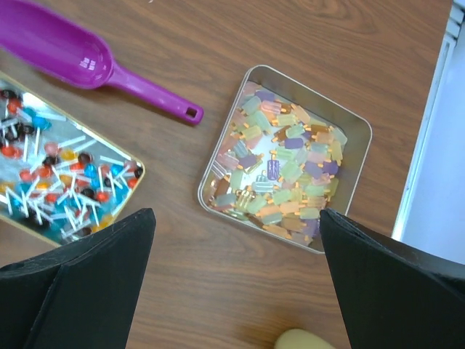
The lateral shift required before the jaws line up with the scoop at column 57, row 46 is 19.9 cm to the left.
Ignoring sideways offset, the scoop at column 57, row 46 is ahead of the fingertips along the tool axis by 22.9 cm.
